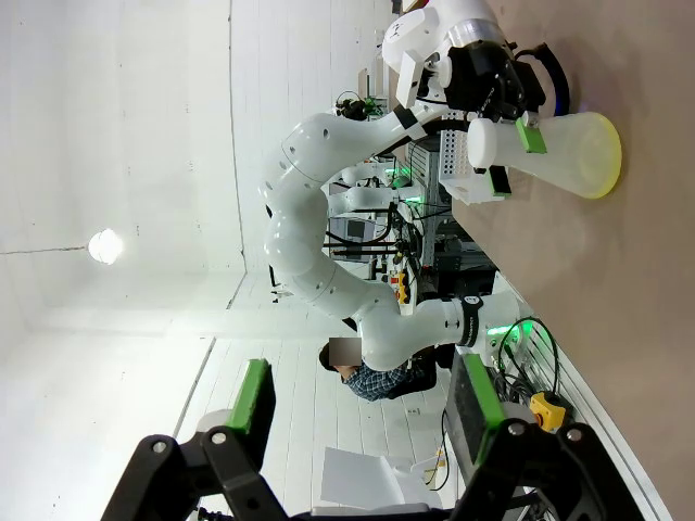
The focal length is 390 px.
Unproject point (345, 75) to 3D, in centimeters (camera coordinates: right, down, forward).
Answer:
(-3.2, -220.7, 415.6)

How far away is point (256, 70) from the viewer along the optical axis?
13.197 feet

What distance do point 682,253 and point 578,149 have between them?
0.534 feet

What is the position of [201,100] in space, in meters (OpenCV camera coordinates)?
(-1.723, -1.952, 4.093)

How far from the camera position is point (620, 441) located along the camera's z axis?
0.486 m

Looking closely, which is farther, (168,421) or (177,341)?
(177,341)

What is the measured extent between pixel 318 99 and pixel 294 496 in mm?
3981

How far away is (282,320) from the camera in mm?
4202

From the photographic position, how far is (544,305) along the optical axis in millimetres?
548

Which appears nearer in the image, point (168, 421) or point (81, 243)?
point (168, 421)

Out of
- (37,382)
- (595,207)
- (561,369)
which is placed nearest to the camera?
(595,207)

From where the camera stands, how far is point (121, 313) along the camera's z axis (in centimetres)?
415.3

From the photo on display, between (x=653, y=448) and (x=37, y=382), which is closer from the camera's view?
(x=653, y=448)

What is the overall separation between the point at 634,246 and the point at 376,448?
271.1cm

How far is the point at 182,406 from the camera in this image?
2.961m

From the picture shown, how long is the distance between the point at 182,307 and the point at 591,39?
15.289ft

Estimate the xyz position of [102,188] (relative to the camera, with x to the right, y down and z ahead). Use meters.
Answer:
(-3.197, -1.024, 4.340)

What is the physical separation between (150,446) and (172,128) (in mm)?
4895

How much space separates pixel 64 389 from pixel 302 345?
8.038 feet

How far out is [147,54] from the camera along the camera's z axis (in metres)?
3.753

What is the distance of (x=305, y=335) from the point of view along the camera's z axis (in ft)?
13.025

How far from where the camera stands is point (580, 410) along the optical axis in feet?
2.024

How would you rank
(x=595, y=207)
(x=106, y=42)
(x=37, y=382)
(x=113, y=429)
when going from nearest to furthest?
(x=595, y=207), (x=113, y=429), (x=37, y=382), (x=106, y=42)
